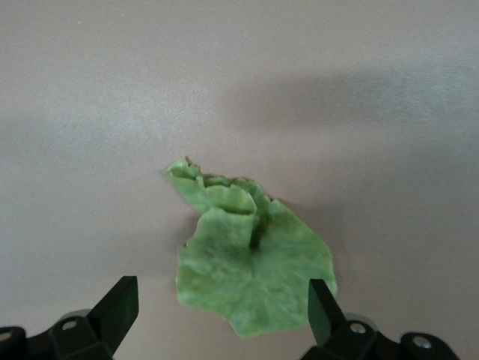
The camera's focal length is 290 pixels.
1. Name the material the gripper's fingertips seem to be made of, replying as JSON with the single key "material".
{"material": "plastic"}
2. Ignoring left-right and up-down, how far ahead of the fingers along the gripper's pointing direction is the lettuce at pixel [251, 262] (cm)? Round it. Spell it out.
four centimetres
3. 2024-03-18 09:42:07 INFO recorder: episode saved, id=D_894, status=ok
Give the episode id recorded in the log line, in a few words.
The id is D_894.
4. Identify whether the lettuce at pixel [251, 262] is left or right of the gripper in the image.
right
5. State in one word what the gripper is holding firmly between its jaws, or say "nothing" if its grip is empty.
Nothing
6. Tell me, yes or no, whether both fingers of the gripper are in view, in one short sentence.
Yes, both fingers are in view.
